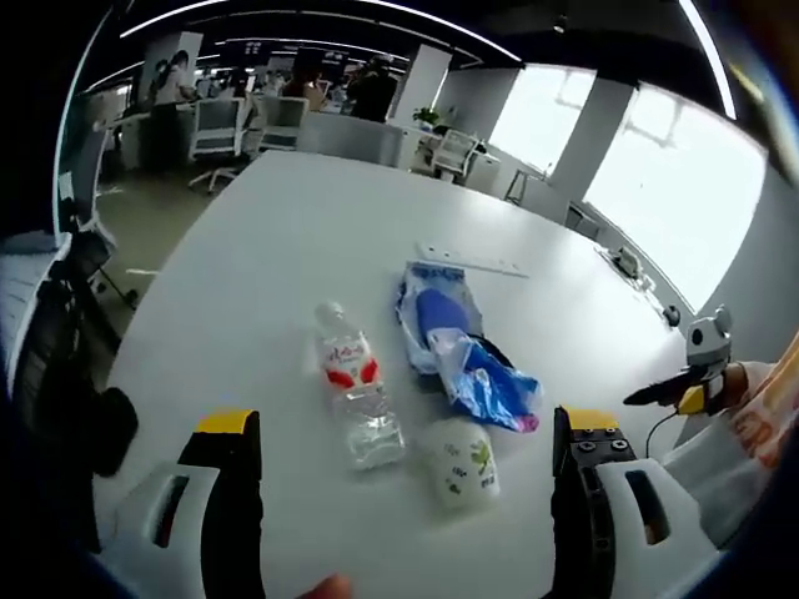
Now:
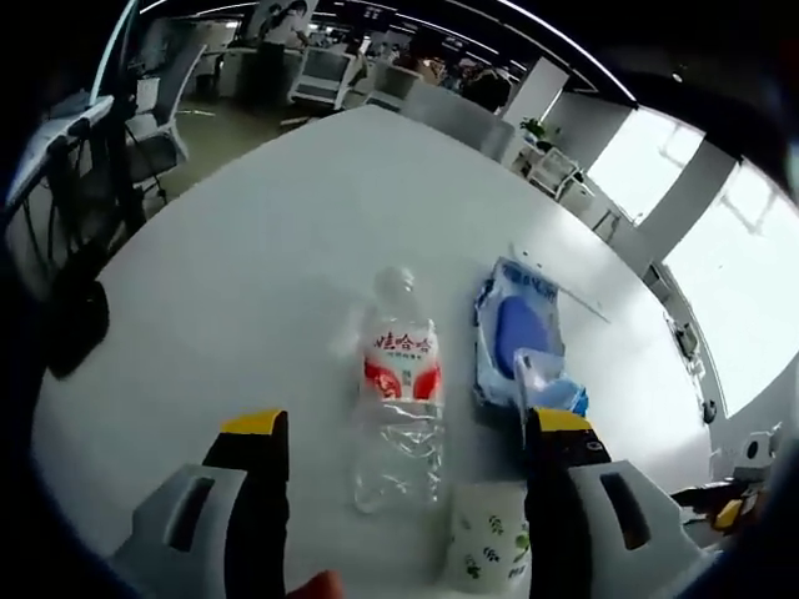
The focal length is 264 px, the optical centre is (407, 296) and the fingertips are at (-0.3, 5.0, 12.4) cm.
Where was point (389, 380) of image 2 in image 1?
[345, 378]
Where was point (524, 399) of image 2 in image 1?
[440, 363]
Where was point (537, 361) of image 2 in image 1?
[443, 335]
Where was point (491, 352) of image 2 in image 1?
[417, 339]
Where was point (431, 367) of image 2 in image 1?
[368, 361]
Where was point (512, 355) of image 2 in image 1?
[428, 336]
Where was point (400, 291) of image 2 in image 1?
[334, 319]
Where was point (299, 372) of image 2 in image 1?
[283, 395]
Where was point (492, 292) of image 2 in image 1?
[407, 293]
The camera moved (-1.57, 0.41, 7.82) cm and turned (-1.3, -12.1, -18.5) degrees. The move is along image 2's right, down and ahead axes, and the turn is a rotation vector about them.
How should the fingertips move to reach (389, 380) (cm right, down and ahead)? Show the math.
In image 1: (345, 378)
Lens distortion: small
Corrected for the turn = (345, 378) rotated by (1.3, 12.1, 18.5) degrees = (380, 355)
Shift in y = 355 - 380 = -25 px
Pixels from centre = 355 - 296 = 59 px
Depth = (focal length · move down - pixels from centre · move ahead) / shift = (264 · 0.41 - 59 · 7.82) / (-25) = (108.24 - 461.38) / (-25) = -353.14 / (-25) = 14.1 cm
Right of the camera ≈ -1.0 cm
Down from the camera ≈ 4.7 cm
From the fingertips = (right, down, depth) - fingertips = (-1.0, 4.7, 14.1) - (-0.3, 5.0, 12.4) = (-0.7, -0.3, 1.7) cm
Between the fingers? no
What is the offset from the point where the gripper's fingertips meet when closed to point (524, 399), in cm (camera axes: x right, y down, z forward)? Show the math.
In image 1: (440, 363)
Lens distortion: too large to triangulate
Estimated depth ≈ 14.3 cm
Right of the camera ≈ 7.3 cm
Down from the camera ≈ 6.4 cm
From the fingertips = (right, down, depth) - fingertips = (7.3, 6.4, 14.3) - (-0.3, 5.0, 12.4) = (7.6, 1.4, 1.9) cm
Between the fingers? no
